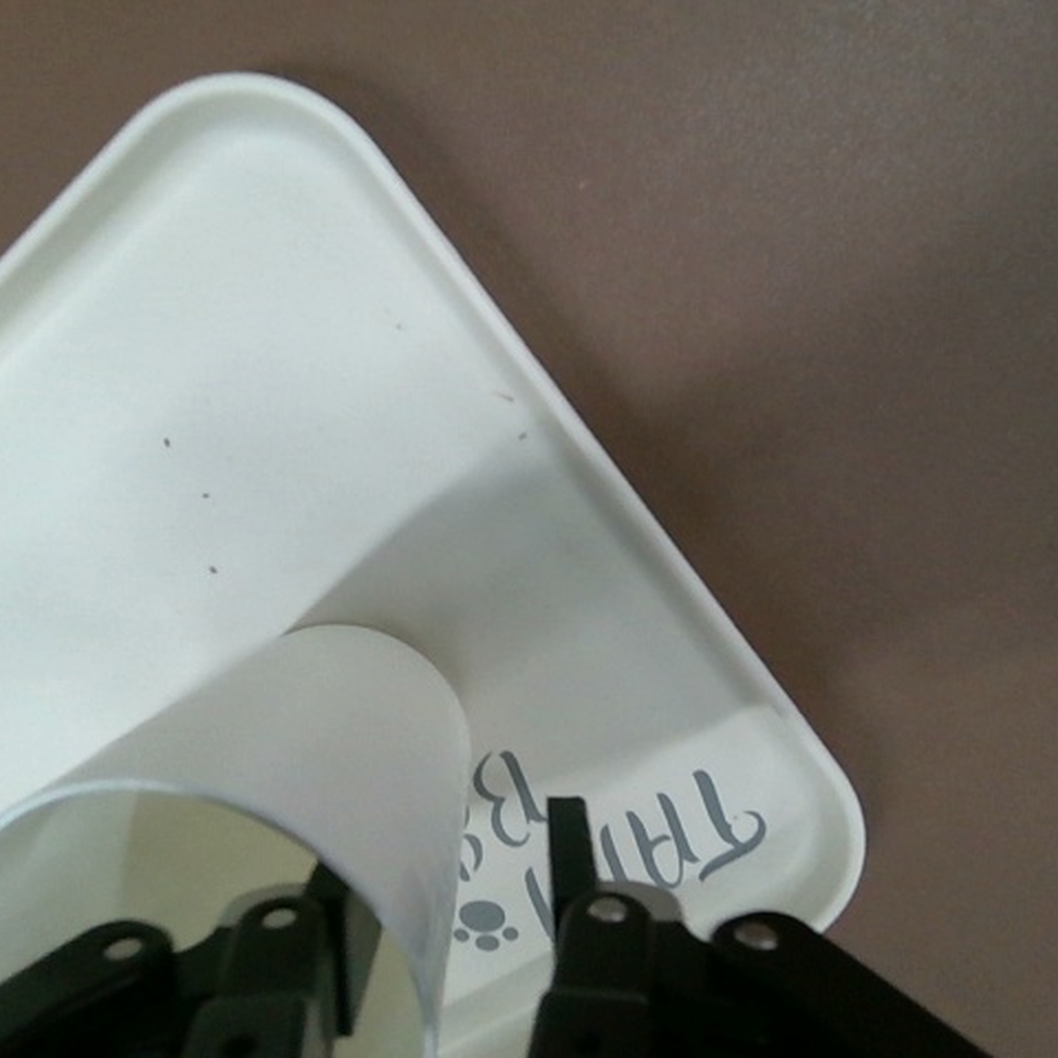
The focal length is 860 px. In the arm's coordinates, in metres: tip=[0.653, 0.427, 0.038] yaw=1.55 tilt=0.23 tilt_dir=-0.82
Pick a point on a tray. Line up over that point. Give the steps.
Tray: pixel (247, 333)
Spot straight below the gripper: (462, 842)
Offset right in the image: about -0.052 m
Offset up in the image: about 0.094 m
Image right, in the arm's axes = (cos(yaw), sin(yaw)) = (cos(1.55), sin(1.55)) = (0.021, 1.000)
Image up, in the arm's axes = (-sin(yaw), cos(yaw)) = (-1.000, 0.021)
Move = offset right * image right + offset up * image up = -0.052 * (0.021, 1.000) + 0.094 * (-1.000, 0.021) = (-0.095, -0.050) m
Goal = tip + move = (0.653, 0.427) + (-0.095, -0.050) = (0.558, 0.377) m
Length of the move = sqrt((-0.095)^2 + (-0.050)^2) = 0.107 m
Already lined up (within 0.02 m)? 0.107 >= 0.02, so no
